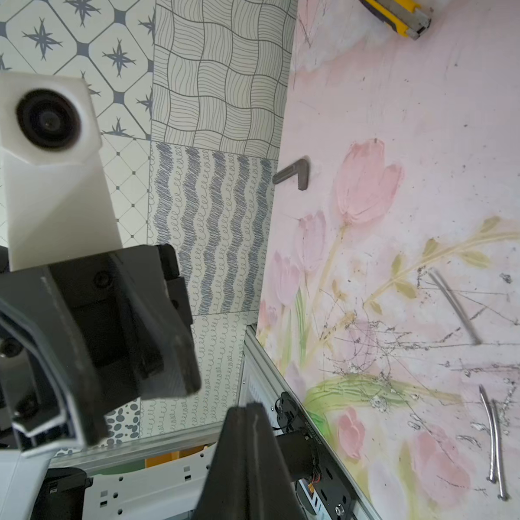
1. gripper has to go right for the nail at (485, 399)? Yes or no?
Yes.
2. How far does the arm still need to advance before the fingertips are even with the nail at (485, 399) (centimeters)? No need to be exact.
12 centimeters.
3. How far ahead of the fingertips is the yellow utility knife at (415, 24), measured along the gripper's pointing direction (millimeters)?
317 millimeters.
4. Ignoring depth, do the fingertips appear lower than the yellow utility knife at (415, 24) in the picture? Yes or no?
Yes.
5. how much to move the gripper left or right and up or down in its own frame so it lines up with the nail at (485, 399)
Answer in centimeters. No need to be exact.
Right: 22 centimeters, down: 14 centimeters.
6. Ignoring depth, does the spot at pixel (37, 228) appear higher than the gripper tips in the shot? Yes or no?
Yes.
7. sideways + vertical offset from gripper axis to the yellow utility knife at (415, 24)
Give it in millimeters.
Right: 181 millimeters, up: 153 millimeters.
